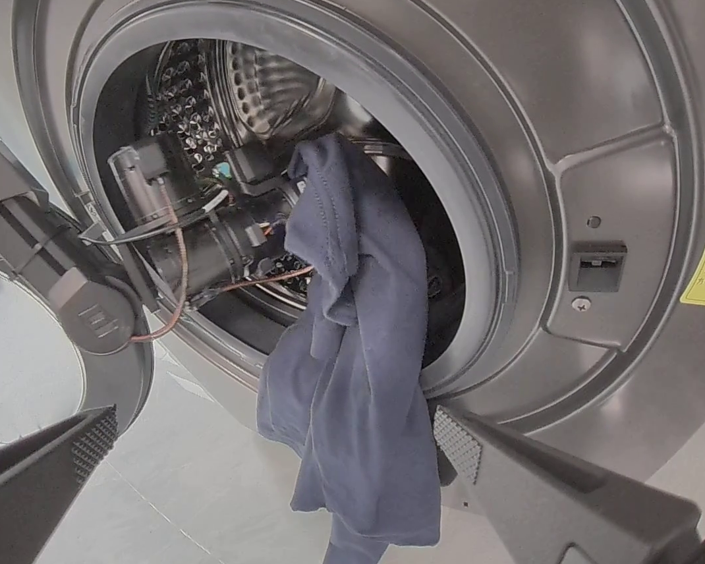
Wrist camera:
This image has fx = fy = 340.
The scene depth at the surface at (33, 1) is 10.2 cm.
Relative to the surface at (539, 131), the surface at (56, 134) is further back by 9.8 cm.
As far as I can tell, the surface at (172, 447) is 64.1 cm from the camera.
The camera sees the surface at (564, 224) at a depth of 12.2 cm.
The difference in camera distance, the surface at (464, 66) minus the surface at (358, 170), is -9.2 cm.
